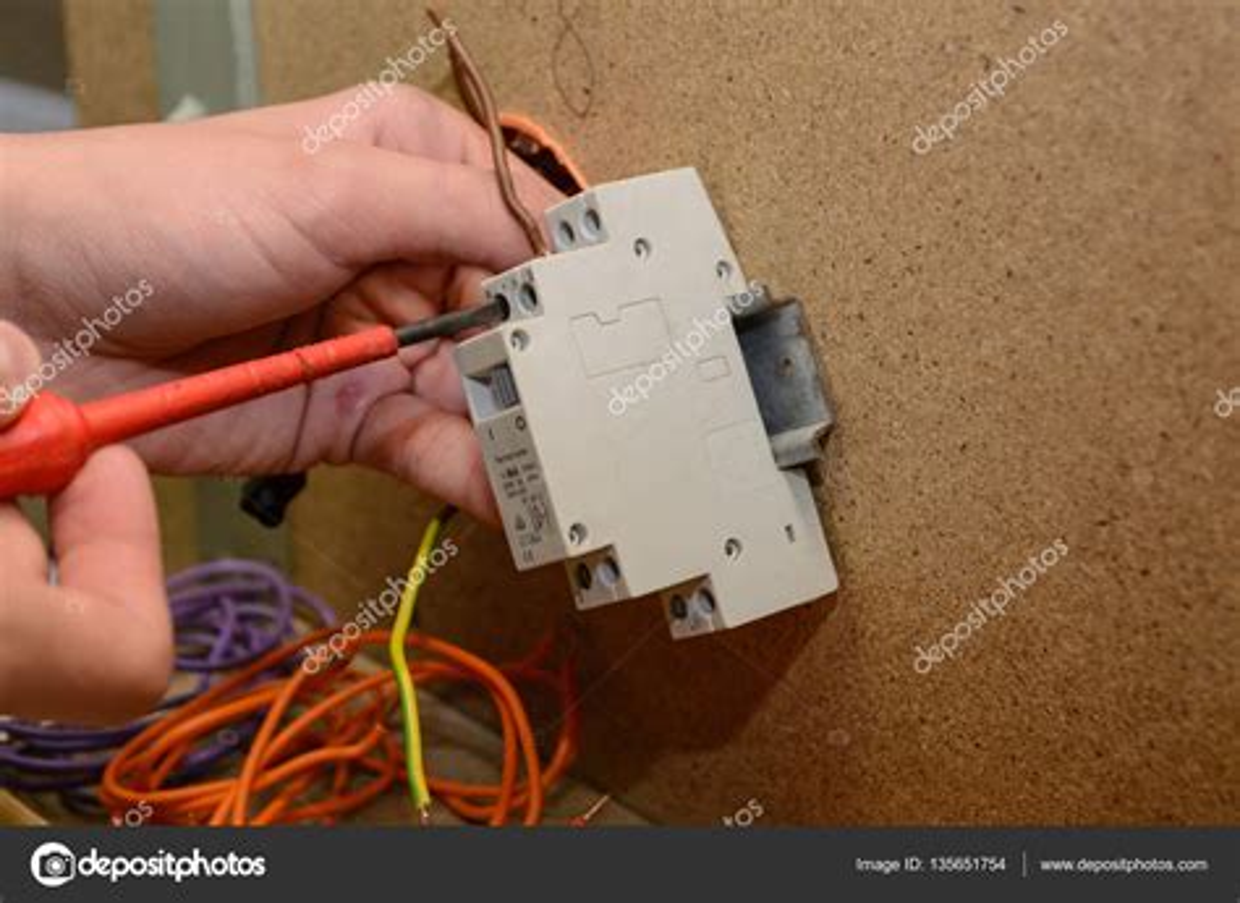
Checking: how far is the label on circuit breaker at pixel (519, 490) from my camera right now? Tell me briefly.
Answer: I'd estimate 32.3cm.
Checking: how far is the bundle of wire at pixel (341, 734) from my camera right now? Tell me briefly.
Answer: I'd estimate 41.9cm.
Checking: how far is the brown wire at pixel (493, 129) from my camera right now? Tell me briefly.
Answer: I'd estimate 36.8cm.
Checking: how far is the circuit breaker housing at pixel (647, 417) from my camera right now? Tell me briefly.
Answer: I'd estimate 32.8cm.
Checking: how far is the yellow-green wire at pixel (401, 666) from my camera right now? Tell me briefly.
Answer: I'd estimate 36.8cm.
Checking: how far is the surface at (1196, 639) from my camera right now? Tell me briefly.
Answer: I'd estimate 28.8cm.
